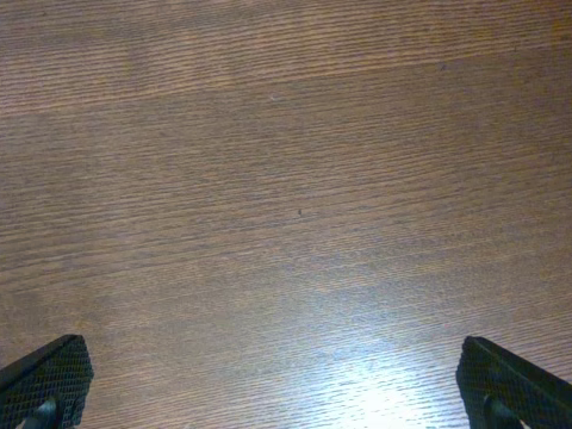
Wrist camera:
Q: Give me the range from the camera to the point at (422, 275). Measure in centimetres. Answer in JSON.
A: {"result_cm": 27.0}
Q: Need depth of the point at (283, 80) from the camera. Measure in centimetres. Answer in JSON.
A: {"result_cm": 24.8}
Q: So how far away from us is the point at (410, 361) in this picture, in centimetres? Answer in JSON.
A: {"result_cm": 27.2}
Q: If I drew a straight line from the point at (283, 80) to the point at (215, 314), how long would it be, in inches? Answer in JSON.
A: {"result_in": 6.1}
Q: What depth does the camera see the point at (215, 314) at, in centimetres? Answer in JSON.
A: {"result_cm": 24.6}
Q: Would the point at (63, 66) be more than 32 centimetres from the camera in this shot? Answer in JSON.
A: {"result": false}
